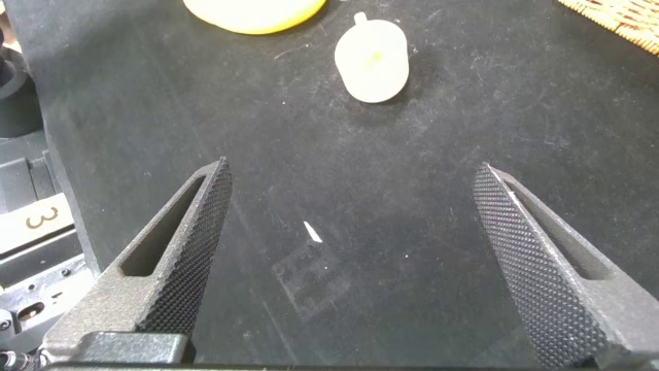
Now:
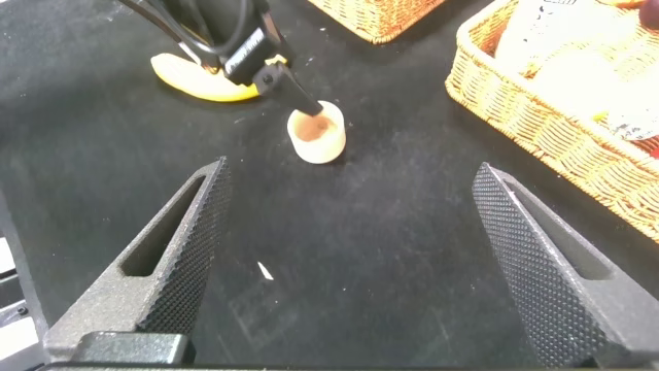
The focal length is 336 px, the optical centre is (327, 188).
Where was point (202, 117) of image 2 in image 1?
[238, 55]
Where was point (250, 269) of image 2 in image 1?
[296, 229]
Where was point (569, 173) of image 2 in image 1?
out of view
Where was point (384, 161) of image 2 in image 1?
[459, 95]
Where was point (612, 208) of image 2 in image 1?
out of view
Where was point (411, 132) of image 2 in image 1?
[497, 54]
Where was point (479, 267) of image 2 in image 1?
[591, 234]
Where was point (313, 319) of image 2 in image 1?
[369, 290]
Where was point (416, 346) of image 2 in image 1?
[498, 330]
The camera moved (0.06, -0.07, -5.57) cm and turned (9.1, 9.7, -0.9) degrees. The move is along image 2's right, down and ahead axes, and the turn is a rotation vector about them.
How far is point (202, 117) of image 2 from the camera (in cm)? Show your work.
Match in image 1: (238, 55)
Lens distortion: small
Without the rotation = (238, 55) rotated by (-9.1, -9.7, 0.9) degrees = (182, 106)
Disparity in x = 182 - 202 = -20 px
Pixels from centre = 182 - 327 = -145 px
Depth = (focal length * move right - pixels from centre * move ahead) / disparity = (336 * 0.06 - (-145) * (-5.57)) / (-20) = (20.16 - 807.65) / (-20) = -787.49 / (-20) = 39.4 cm
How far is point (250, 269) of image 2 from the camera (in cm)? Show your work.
Match in image 1: (296, 229)
Lens distortion: small
Without the rotation = (296, 229) rotated by (-9.1, -9.7, 0.9) degrees = (234, 286)
Disparity in y = 286 - 269 = 17 px
Pixels from centre = 286 - 188 = 98 px
Depth = (focal length * move down - pixels from centre * move ahead) / disparity = (336 * (-0.07) - 98 * (-5.57)) / 17 = (-23.52 - (-545.86)) / 17 = 522.34 / 17 = 30.7 cm
